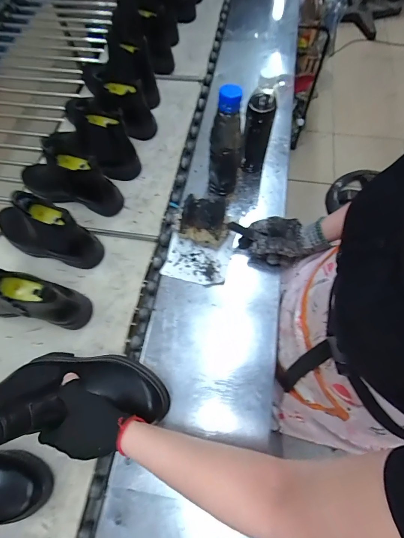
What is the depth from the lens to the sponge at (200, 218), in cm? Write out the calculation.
Opposite edges: (208, 197), (208, 247)
Actual span across the line of sight ≈ 9.9 cm
Span in the image = 247 − 197 = 50 px
Focal length ≈ 290 px
Depth = focal length × actual span ÷ span in the image = 290 × 9.9 ÷ 50 = 57.4 cm
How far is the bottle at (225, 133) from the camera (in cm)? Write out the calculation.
Opposite edges: (227, 83), (222, 197)
Actual span across the line of sight ≈ 22.1 cm
Span in the image = √((227 − 222)² + (197 − 83)²) = 114 px
Depth = focal length × actual span ÷ span in the image = 290 × 22.1 ÷ 114 = 56.2 cm
